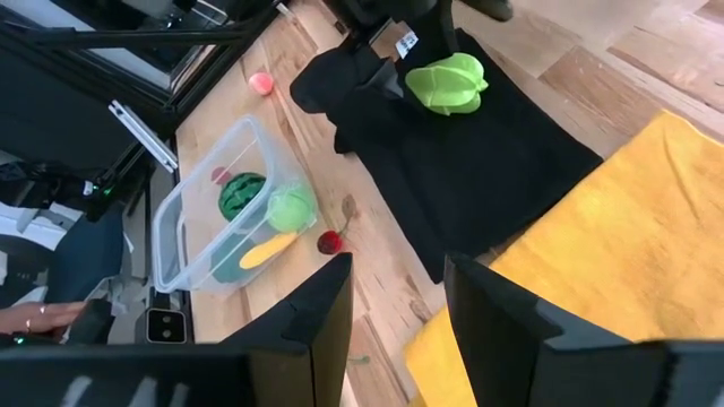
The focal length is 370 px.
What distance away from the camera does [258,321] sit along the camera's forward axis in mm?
66

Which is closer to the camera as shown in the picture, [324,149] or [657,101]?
[657,101]

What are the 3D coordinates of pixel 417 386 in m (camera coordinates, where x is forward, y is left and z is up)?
(0.244, -0.033, -0.122)

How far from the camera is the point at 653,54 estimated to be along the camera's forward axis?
0.824ft

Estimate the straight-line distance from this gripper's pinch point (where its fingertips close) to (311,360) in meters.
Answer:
0.054

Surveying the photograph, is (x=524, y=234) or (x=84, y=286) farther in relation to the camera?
(x=84, y=286)

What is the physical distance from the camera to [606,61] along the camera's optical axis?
26.8 cm

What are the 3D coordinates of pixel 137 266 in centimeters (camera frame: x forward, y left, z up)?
(174.9, 111.3, -29.9)

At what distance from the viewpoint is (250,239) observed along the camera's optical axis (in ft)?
1.125

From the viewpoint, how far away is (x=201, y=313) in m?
0.433

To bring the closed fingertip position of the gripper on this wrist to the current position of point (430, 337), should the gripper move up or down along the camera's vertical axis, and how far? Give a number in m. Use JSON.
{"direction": "down", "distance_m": 0.074}

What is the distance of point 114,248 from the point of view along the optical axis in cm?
154.1

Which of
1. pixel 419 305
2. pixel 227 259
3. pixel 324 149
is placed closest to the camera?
pixel 419 305

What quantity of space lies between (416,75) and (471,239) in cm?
14.7

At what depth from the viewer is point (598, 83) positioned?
0.265 metres

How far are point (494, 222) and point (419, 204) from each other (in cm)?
6.3

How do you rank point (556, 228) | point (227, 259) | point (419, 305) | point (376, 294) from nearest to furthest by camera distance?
point (556, 228), point (419, 305), point (376, 294), point (227, 259)

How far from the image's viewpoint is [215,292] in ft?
1.246

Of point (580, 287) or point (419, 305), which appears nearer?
point (580, 287)

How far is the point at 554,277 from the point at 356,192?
0.640 feet

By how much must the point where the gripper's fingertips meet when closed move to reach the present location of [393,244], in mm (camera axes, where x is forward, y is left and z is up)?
(205, -10, -16)

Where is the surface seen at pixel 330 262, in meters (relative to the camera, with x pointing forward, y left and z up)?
(0.097, 0.010, -0.016)

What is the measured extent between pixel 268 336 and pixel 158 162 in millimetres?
748

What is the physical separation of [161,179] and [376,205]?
51.2 cm

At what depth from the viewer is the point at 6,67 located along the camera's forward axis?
53.4cm

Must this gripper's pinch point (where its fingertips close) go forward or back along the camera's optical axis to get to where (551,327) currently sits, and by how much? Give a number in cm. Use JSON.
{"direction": "back", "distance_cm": 4.7}

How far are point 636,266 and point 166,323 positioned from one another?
44.1 cm
